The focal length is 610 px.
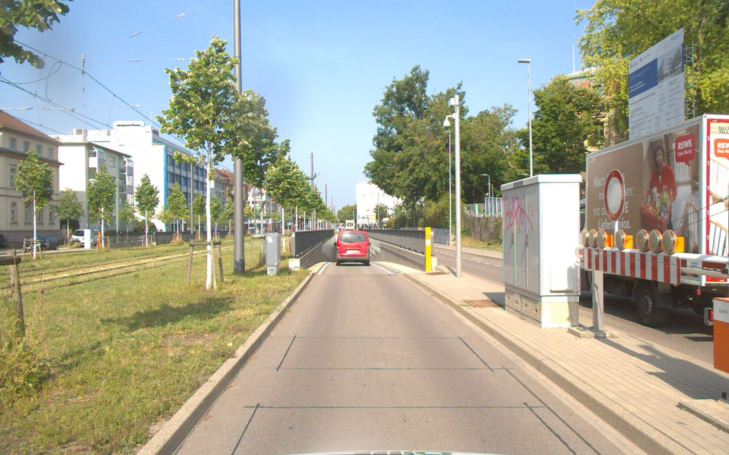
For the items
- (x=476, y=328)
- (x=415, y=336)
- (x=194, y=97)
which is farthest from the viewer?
(x=194, y=97)

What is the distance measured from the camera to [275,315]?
10.4 m

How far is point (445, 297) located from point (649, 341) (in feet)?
18.0

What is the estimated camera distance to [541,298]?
9096 mm

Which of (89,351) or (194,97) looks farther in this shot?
(194,97)

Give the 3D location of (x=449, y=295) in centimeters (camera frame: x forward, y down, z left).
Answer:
(1401, 156, -181)

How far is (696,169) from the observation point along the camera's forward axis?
8.52 meters

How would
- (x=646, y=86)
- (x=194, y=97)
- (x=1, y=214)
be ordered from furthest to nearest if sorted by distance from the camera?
(x=1, y=214), (x=646, y=86), (x=194, y=97)

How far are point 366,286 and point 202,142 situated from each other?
6.21 m

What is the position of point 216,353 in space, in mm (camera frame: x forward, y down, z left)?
(7106, 1429, 1778)

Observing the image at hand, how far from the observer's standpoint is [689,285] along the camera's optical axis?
18.2 ft

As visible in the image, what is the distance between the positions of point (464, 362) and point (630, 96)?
25981 millimetres

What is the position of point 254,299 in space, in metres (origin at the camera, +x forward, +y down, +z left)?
(12.71, 1.50, 2.41)

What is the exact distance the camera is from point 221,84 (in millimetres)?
14968

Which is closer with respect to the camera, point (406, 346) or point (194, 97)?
point (406, 346)

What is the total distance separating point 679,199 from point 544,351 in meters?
3.28

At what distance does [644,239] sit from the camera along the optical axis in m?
9.94

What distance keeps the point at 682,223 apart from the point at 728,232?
3.19ft

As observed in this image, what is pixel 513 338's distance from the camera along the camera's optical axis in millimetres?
8261

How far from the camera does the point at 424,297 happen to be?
15.0 metres

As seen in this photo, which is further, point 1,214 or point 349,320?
point 1,214

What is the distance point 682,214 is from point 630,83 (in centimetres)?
2283

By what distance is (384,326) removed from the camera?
10.2m
